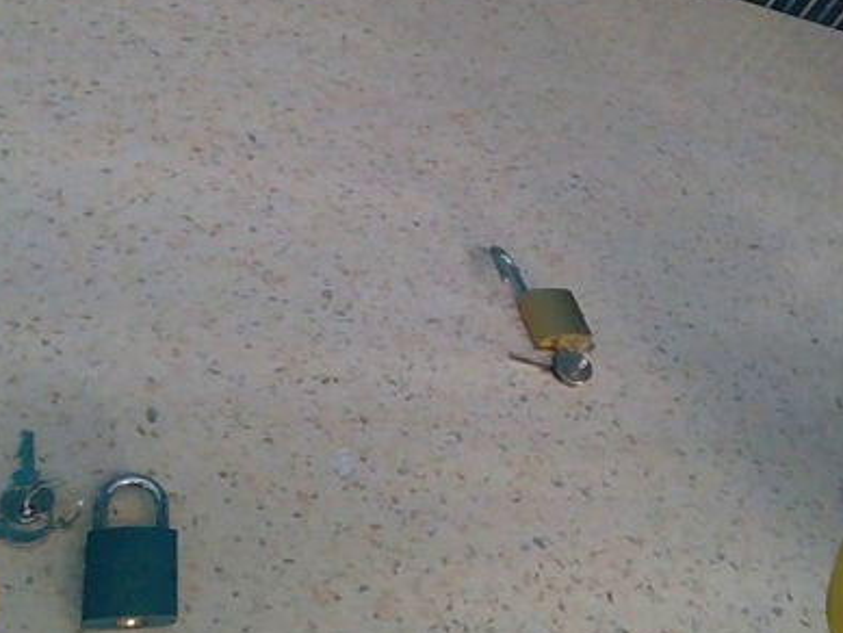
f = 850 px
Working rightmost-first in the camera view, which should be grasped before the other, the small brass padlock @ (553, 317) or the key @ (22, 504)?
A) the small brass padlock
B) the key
A
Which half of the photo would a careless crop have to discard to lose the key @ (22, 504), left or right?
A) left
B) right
A
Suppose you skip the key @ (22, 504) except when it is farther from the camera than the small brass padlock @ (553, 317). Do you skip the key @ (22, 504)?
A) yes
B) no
A
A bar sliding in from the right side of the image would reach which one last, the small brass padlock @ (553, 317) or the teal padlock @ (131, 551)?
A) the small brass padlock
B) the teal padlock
B
